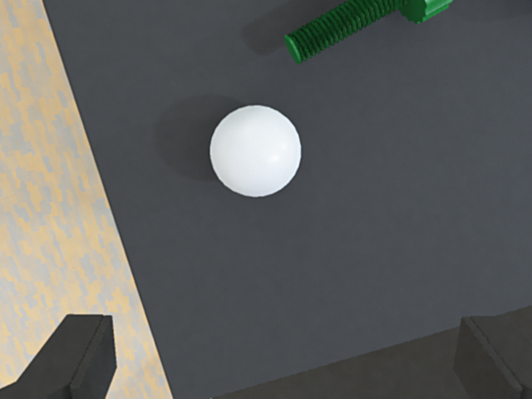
Input: Could you estimate how far the ball is from the fingertips of the gripper, in millimetres? A rough figure will do.
Output: 178
Input: Need the left-right offset of the bolt wrt the fingertips. Measure in millimetres. A rough figure will do.
Output: 53 to the right
Input: What's the range from the camera to the bolt, in millimetres? A rough figure will do.
Output: 305
Input: Is the gripper's aim off the surface at (382, 130) by no more than 40 mm?
Output: nope
Input: How far in front of the tool tip does the surface at (406, 285) sit along the approach axis, ignoring sideways offset, in millimetres? A rough figure will do.
Output: 254
Input: How far are the gripper fingertips from the surface at (165, 259), in millimetres? A rough figure will do.
Output: 249
